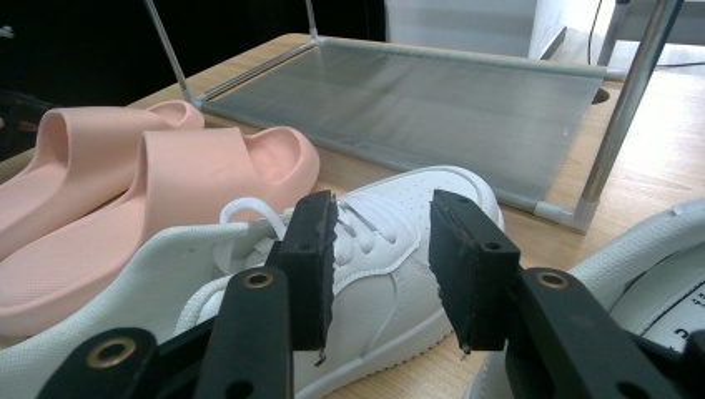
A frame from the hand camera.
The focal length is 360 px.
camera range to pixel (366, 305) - 157 mm
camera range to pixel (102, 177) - 340 mm
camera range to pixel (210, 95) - 508 mm
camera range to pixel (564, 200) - 273 mm
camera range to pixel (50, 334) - 147 mm
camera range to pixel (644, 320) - 143 mm
